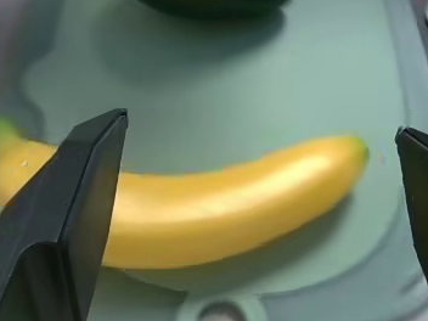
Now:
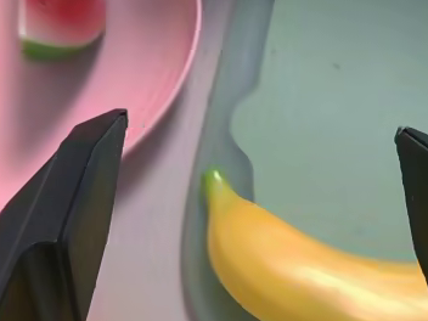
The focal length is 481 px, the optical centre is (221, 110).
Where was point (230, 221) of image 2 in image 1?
[6, 160]
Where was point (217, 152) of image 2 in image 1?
[10, 112]
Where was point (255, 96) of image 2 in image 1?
[52, 57]
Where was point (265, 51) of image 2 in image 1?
[62, 16]
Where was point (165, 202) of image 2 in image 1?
out of view
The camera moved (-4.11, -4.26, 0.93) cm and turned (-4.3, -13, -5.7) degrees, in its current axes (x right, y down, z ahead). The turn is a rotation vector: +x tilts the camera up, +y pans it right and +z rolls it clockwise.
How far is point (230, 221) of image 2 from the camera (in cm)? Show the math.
In image 1: (6, 160)
Lens distortion: small
Corrected for the turn = (6, 160) rotated by (4.3, 13, 5.7) degrees = (125, 107)
Disparity in y = 107 - 221 = -114 px
Pixels from centre = 107 - 110 = -3 px
Depth = (focal length × move down - pixels from centre × move ahead) / disparity = (481 × (-4.26) - (-3) × 0.93) / (-114) = (-2049.06 - (-2.79)) / (-114) = -2046.27 / (-114) = 17.9 cm
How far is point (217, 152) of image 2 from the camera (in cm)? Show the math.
In image 1: (10, 112)
Lens distortion: small
Corrected for the turn = (10, 112) rotated by (4.3, 13, 5.7) degrees = (132, 62)
Disparity in y = 62 - 152 = -90 px
Pixels from centre = 62 - 110 = -48 px
Depth = (focal length × move down - pixels from centre × move ahead) / disparity = (481 × (-4.26) - (-48) × 0.93) / (-90) = (-2049.06 - (-44.64)) / (-90) = -2004.42 / (-90) = 22.3 cm
